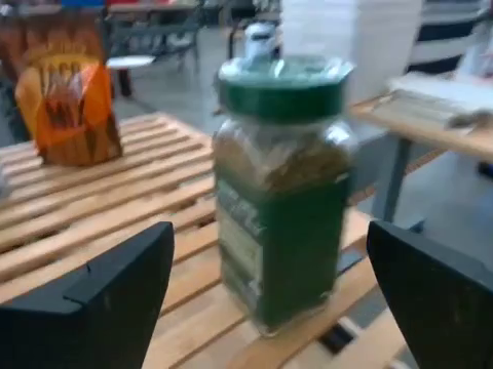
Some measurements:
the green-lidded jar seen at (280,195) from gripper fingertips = 1.5 cm.
